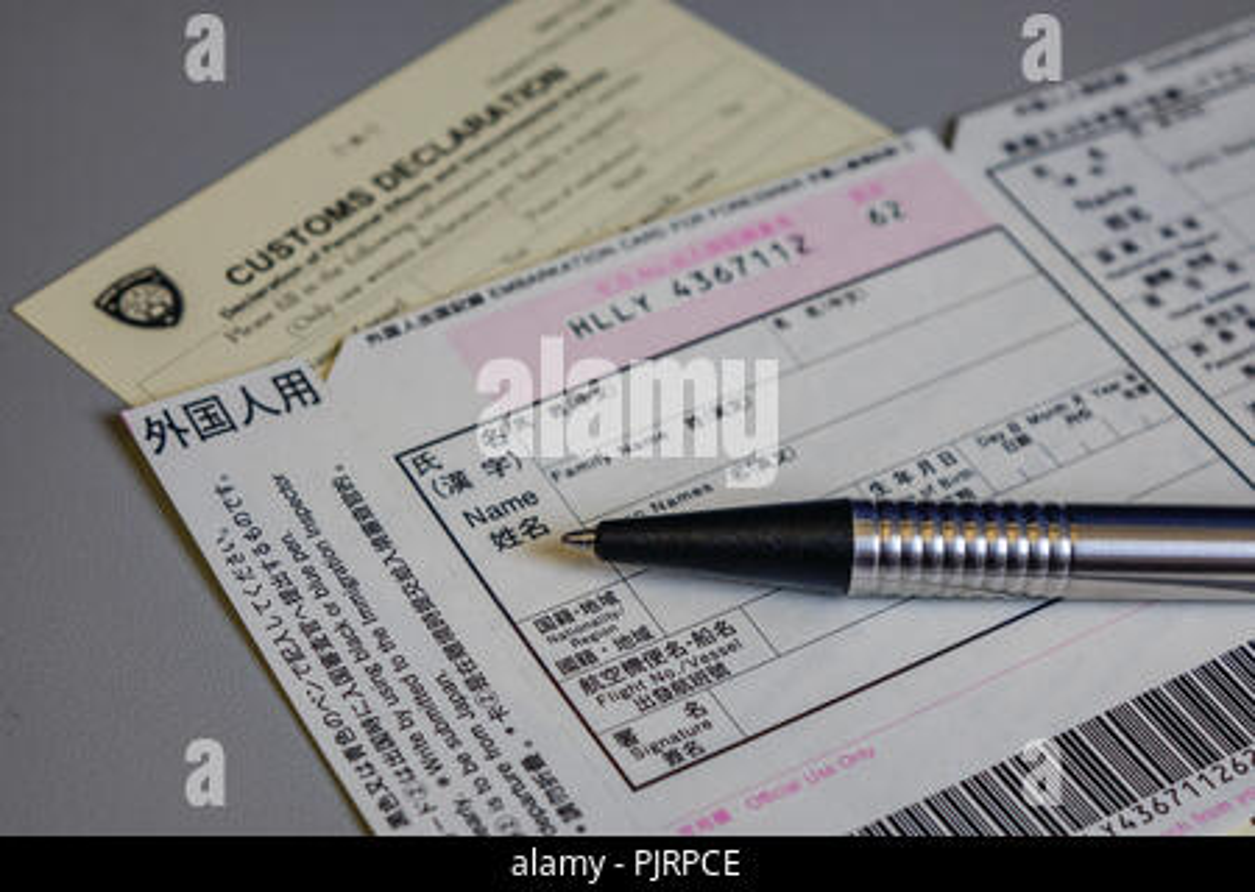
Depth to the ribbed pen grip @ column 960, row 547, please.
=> About 18.9 cm from the camera.
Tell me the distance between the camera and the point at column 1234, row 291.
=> The point at column 1234, row 291 sits about 22.0 cm away.
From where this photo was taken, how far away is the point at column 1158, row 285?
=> That's 21.9 cm.
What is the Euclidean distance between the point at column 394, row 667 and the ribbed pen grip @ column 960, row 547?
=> Just about 5.3 cm.
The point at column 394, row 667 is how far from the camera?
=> Its depth is about 18.6 cm.
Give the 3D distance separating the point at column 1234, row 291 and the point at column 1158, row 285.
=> About 0.8 cm apart.
